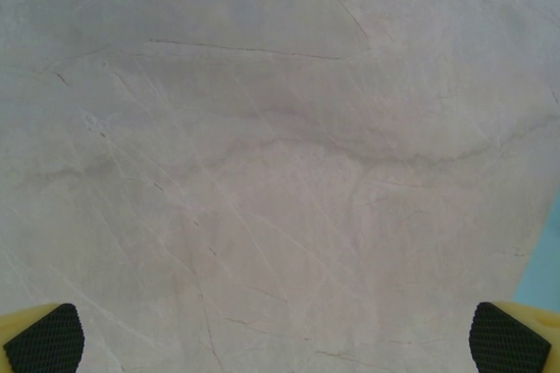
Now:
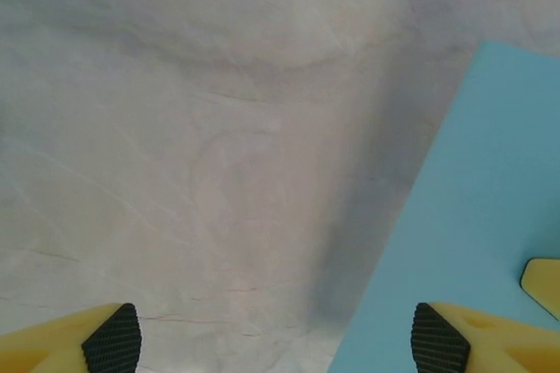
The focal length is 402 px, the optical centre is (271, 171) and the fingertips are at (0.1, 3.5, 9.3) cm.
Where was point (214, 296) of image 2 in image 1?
[378, 343]
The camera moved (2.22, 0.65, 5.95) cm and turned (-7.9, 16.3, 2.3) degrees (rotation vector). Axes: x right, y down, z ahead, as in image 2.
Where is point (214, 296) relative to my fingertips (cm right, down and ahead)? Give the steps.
Match in image 1: (378, 343)
Lens distortion: small
Corrected for the turn = (378, 343) rotated by (7.9, -16.3, -2.3) degrees = (264, 274)
Shift in x = 264 - 214 = 50 px
Pixels from centre = 264 - 271 = -7 px
Depth = (focal length × move right - pixels from centre × move ahead) / shift = (402 × 2.22 - (-7) × 5.95) / 50 = (892.44 - (-41.65)) / 50 = 934.09 / 50 = 18.7 cm
Right of the camera = (x - centre x) × depth / focal length = (214 - 271) × 18.7 / 402 = -2.7 cm
Down from the camera = (y - centre y) × depth / focal length = (296 - 171) × 18.7 / 402 = 5.8 cm
Offset = (right, down, depth) - fingertips = (-2.7, 5.8, 18.7) - (0.1, 3.5, 9.3) = (-2.8, 2.3, 9.4) cm
Is that point where the fingertips would close? no
